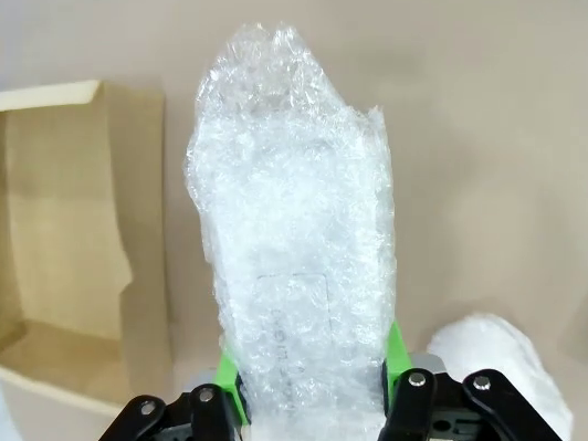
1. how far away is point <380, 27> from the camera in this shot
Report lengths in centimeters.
Approximately 26.6 cm.
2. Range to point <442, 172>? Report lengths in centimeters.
The depth is 28.5 cm.
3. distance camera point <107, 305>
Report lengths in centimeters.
I'd say 34.0 cm.
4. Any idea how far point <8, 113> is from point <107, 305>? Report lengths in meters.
They're about 0.212 m apart.
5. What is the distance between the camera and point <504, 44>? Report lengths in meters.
Somewhere near 0.256 m.
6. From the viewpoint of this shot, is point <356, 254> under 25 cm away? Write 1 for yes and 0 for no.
1
